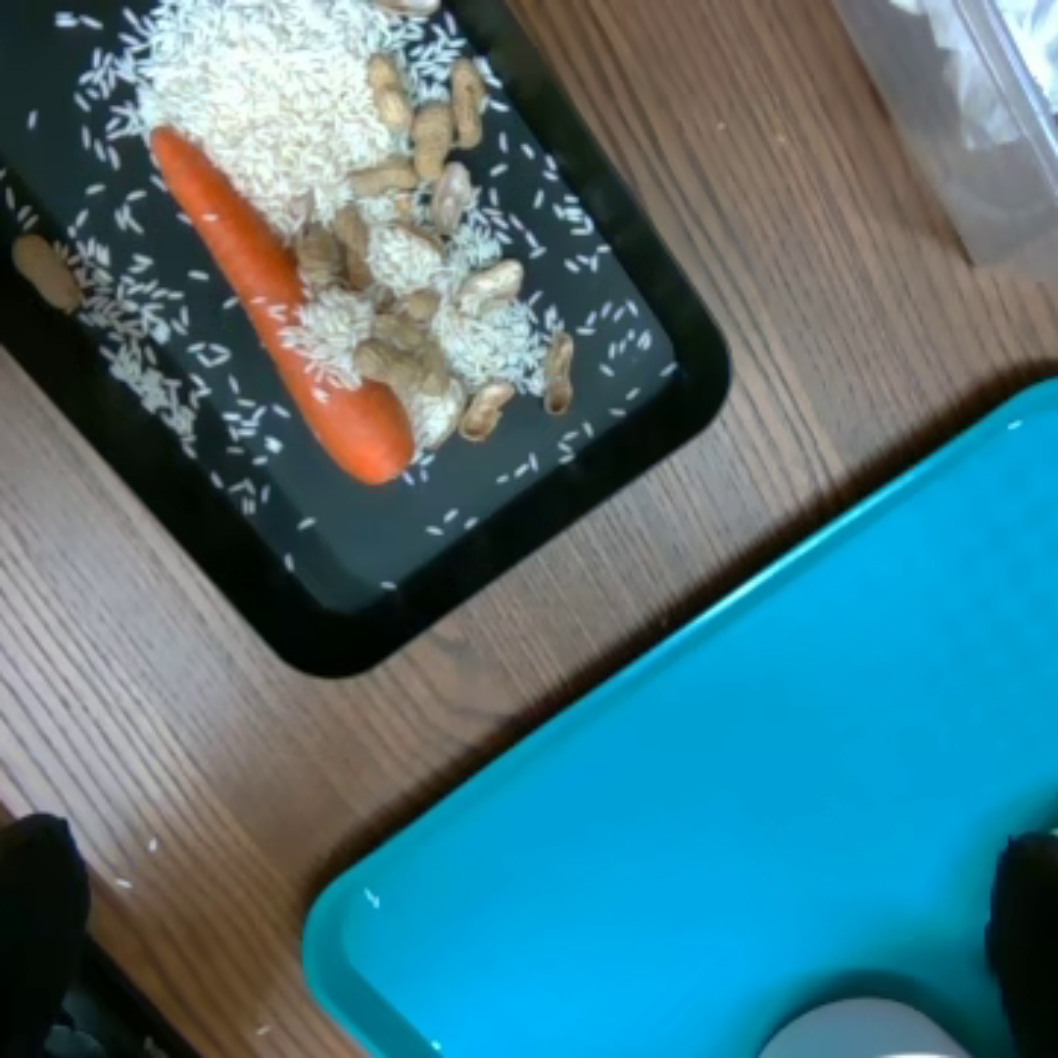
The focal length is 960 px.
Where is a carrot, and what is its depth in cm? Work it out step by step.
Pixel: (357, 421)
Endpoints: (163, 128), (395, 475)
Size in the image = sqrt((395 - 163)**2 + (475 - 128)**2) = 417 px
Real size ~ 13.5 cm
Distance from the camera = focal length * real size / size in the image = 960 * 13.5 / 417 = 31.1 cm
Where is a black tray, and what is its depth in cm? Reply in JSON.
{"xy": [339, 586], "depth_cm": 36.6}
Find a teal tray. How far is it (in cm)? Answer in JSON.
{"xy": [1003, 662], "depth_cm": 39.8}
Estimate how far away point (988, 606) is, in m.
0.39
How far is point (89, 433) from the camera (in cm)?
32.2
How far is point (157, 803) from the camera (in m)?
0.39
